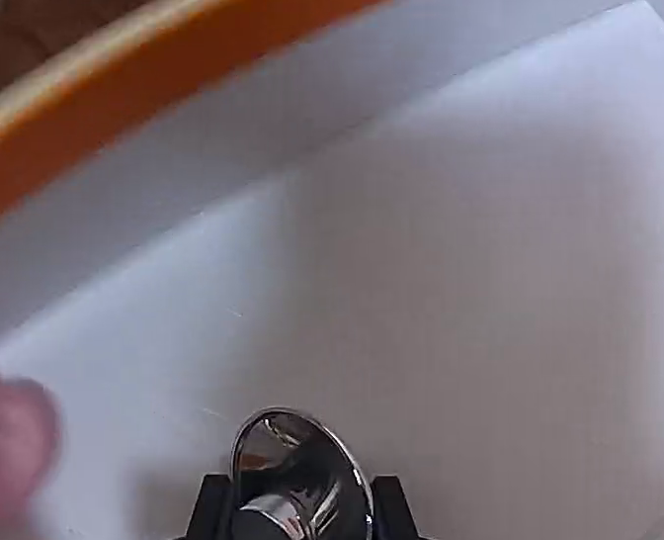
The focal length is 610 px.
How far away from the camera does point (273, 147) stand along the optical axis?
0.427 ft

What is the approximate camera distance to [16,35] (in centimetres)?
47.3

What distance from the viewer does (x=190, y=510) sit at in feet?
0.409

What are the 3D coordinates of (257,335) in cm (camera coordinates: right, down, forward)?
(-1.6, 1.4, 13.3)

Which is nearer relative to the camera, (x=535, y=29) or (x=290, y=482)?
(x=290, y=482)

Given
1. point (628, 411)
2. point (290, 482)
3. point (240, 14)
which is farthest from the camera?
point (628, 411)

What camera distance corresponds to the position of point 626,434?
13.4 cm

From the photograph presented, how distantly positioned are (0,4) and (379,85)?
546 mm

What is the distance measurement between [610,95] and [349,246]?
0.085 metres

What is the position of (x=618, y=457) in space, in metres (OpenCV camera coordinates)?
(0.071, 0.044, 0.133)

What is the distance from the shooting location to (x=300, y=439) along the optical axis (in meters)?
0.119

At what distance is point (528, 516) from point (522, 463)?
0.043 ft

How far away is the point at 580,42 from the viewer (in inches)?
5.94

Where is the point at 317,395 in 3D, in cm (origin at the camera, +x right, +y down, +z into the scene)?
(-0.3, 2.7, 13.1)

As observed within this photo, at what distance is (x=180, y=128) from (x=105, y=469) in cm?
7.7

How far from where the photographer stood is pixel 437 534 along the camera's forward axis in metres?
0.127

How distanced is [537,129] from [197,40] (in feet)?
0.300

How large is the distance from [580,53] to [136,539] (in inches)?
6.58

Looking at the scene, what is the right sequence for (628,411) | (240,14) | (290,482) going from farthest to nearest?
(628,411) → (290,482) → (240,14)

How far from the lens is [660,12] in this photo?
0.153 meters

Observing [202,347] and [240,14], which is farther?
[202,347]

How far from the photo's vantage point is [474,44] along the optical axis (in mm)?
135

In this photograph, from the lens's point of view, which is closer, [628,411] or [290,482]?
[290,482]
